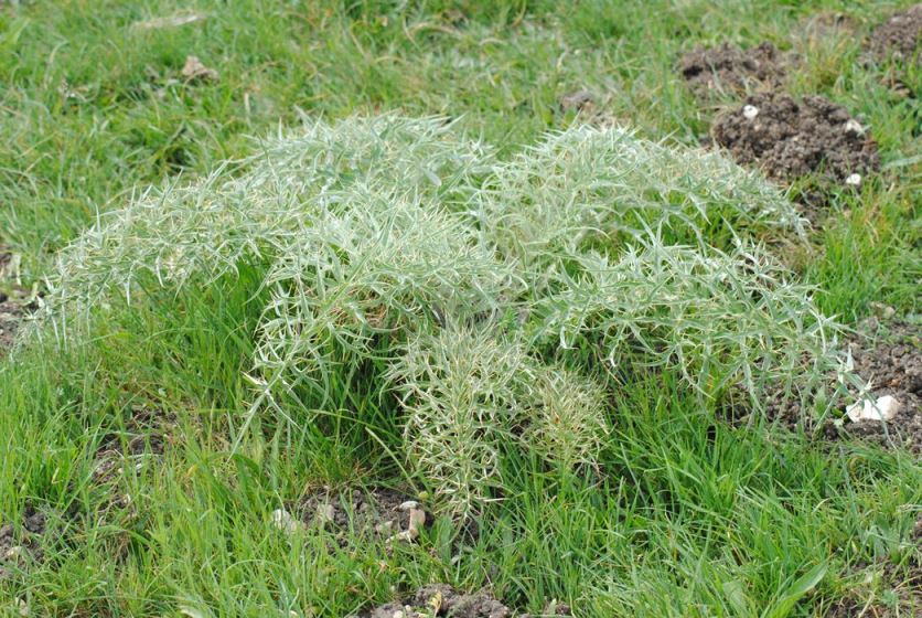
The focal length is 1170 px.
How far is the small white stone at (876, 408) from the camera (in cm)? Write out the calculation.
Edge pixels: (845, 414), (901, 404)
True span ≈ 15.9 cm
Span in the image = √((901 − 845)² + (414 − 404)²) = 57 px
Distance from the camera = focal length × true span ÷ span in the image = 1170 × 15.9 ÷ 57 = 326.4 cm
